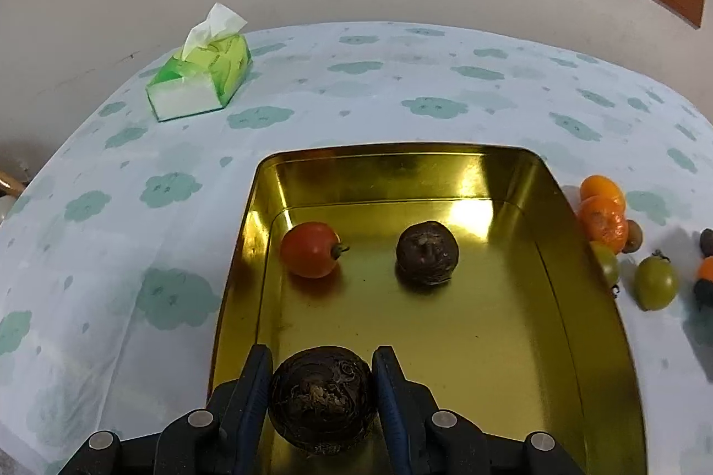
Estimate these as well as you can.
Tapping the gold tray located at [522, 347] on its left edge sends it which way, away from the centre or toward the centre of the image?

away from the centre

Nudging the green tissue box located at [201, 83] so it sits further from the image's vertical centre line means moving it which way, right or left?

left

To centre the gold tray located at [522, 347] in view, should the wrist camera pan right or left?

right

